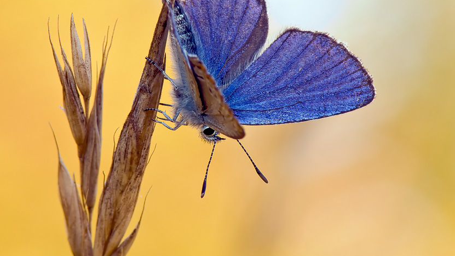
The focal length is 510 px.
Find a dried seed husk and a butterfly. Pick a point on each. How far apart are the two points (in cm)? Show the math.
Dried seed husk: pixel (131, 148), depth ≈ 4.4 cm
Butterfly: pixel (248, 69), depth ≈ 5.4 cm
Difference in the image plane ≈ 1.3 cm
Depth difference = 5.4 - 4.4 = 1.0 cm
Distance = sqrt(difference in the image plane^2 + depth difference^2) = sqrt(1.3^2 + 1.0^2) = 1.6 cm
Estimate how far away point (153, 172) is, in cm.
7.5
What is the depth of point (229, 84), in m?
0.054
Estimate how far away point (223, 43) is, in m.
0.054
